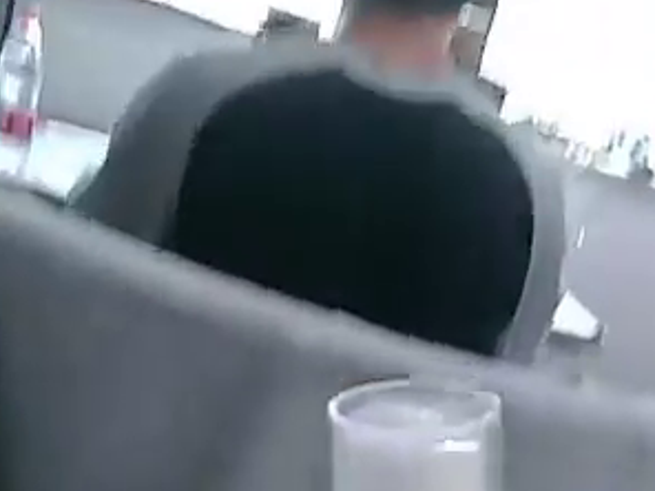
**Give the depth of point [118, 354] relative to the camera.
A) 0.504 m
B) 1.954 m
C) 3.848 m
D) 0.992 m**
A

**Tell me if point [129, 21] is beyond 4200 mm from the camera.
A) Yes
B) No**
B

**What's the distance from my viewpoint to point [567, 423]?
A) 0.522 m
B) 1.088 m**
A

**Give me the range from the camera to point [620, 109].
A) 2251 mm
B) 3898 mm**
A

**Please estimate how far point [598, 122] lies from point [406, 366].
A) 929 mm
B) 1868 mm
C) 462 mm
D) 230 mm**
B

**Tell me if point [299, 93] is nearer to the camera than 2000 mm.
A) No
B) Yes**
B

